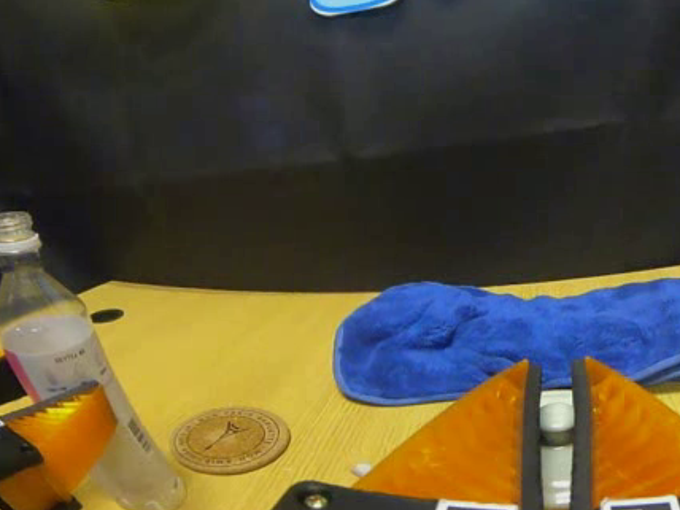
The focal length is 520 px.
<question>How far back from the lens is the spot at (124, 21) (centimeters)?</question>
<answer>The depth is 60.2cm.</answer>
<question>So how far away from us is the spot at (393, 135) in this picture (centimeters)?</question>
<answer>Close to 52.5cm.</answer>
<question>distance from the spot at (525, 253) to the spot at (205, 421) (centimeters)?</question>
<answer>That's roughly 37.8cm.</answer>
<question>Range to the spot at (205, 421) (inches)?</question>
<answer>It's about 13.6in away.</answer>
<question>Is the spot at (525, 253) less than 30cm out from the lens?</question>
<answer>no</answer>
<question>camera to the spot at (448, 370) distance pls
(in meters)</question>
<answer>Depth: 0.345m.</answer>
